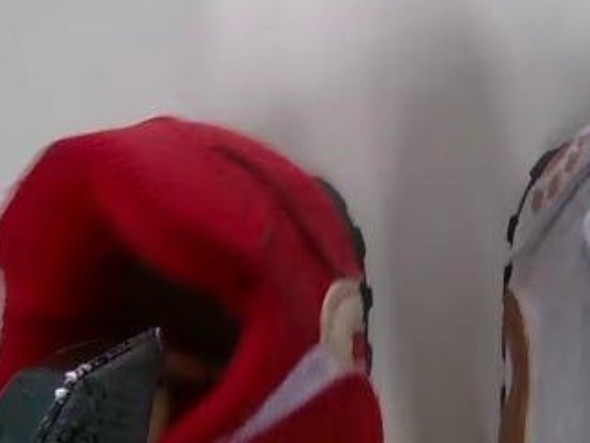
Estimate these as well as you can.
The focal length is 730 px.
Could you check if point (151, 182) is closer to the camera than 0.18 meters? Answer yes or no.
yes
Is it more than 0.07 meters from the camera to point (307, 296)? Answer yes or no.
yes
What's the z-distance of point (103, 149) from the camera? (Unit: m) A rough figure will do. Reply in plain English.
Maybe 0.11 meters.
What's the depth of point (85, 350) in this frame? (Unit: m) A rough figure will do. Reply in plain English.
I'd estimate 0.09 meters.
Of the two, point (394, 339) and point (107, 423), which one is farther back? Reply in plain English.
Farther: point (394, 339)
